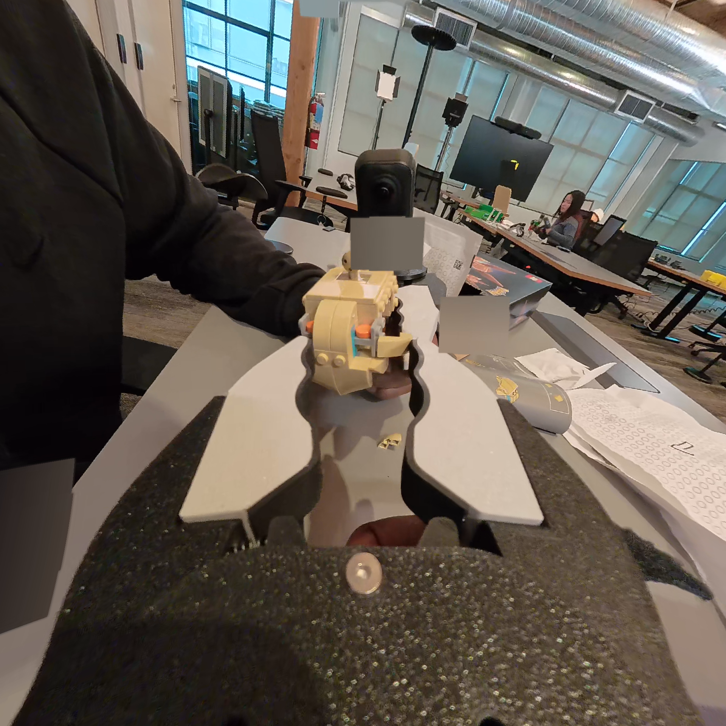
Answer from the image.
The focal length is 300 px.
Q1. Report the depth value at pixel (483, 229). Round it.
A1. 358 cm

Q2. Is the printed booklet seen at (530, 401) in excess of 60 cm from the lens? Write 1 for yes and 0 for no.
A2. 0

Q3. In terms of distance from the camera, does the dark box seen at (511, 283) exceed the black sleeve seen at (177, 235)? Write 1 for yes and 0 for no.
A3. 1

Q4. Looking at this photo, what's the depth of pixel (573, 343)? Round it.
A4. 58 cm

